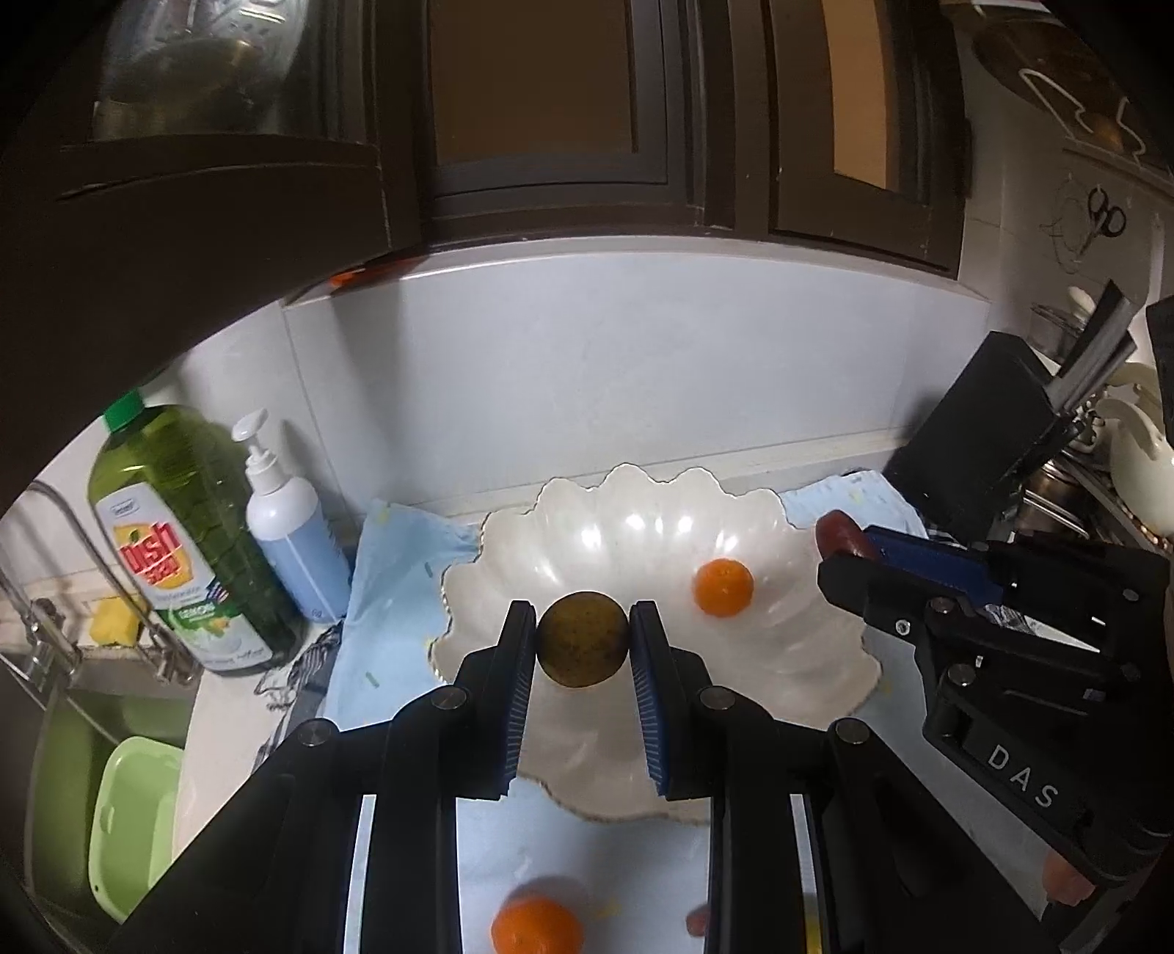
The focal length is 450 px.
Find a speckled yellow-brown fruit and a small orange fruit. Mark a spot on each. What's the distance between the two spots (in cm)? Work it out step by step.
Speckled yellow-brown fruit: pixel (585, 627), depth ~ 11.1 cm
Small orange fruit: pixel (723, 584), depth ~ 30.9 cm
Offset in the image plane ~ 10.6 cm
Depth offset = 30.9 - 11.1 = 19.8 cm
Total distance = sqrt(offset in the image plane**2 + depth offset**2) = sqrt(10.6**2 + 19.8**2) = 22.5 cm
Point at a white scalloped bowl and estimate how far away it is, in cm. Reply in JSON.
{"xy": [633, 538], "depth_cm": 37.0}
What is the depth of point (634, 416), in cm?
36.4
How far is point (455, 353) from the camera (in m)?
0.297
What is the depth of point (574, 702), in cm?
27.2
